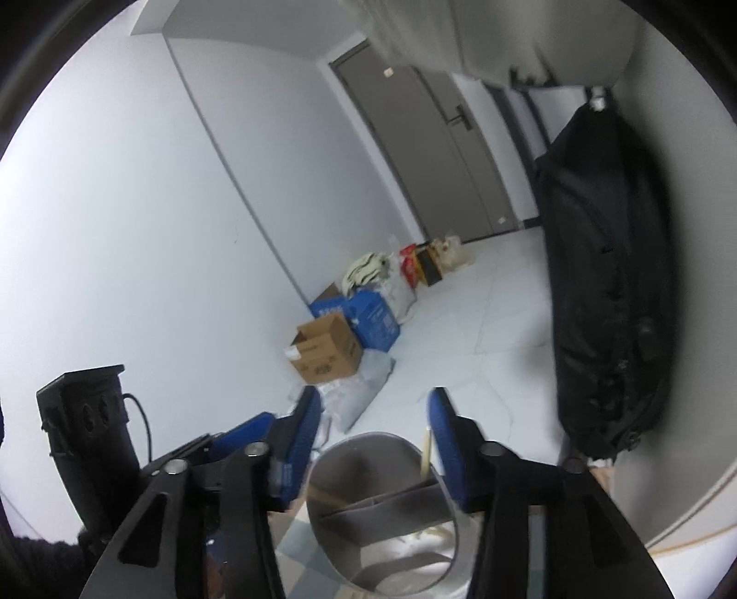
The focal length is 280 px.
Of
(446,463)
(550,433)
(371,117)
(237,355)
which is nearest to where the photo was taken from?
(446,463)

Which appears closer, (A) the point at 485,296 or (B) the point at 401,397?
(B) the point at 401,397

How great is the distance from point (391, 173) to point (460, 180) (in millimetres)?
583

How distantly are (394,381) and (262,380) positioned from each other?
0.570 meters

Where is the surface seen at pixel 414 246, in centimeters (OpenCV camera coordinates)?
(25.5, -50.0, 185.7)

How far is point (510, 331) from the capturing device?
3.610 ft

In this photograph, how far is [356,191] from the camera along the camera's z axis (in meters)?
1.875

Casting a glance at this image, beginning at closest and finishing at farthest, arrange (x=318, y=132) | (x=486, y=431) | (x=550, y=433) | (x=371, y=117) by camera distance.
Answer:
(x=550, y=433), (x=486, y=431), (x=318, y=132), (x=371, y=117)

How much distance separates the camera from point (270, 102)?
1297 mm

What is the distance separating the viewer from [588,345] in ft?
0.683

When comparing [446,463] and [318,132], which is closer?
[446,463]

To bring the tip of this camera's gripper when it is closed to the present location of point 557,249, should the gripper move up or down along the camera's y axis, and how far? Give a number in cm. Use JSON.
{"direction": "up", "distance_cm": 11.3}

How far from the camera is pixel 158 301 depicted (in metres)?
0.815

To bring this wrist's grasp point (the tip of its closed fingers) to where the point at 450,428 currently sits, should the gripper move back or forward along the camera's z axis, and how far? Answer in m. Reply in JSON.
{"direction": "back", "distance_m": 0.035}

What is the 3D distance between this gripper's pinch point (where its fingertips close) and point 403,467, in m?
0.089

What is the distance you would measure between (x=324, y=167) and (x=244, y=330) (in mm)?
1194

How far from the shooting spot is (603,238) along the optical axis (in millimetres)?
154

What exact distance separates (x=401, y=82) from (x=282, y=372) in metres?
2.216

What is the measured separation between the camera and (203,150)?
38.20 inches

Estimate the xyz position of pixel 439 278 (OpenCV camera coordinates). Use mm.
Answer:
(418, -281, 1860)

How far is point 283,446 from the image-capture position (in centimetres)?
8.4

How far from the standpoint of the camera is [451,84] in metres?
1.490

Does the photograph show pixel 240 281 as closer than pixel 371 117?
Yes

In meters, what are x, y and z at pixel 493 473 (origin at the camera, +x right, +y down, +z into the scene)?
(0.035, 0.046, 0.071)

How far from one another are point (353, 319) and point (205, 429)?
31.75 inches

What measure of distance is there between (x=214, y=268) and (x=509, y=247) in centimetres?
181.2

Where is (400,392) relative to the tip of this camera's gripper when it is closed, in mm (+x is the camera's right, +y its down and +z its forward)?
(93, 255, 999)
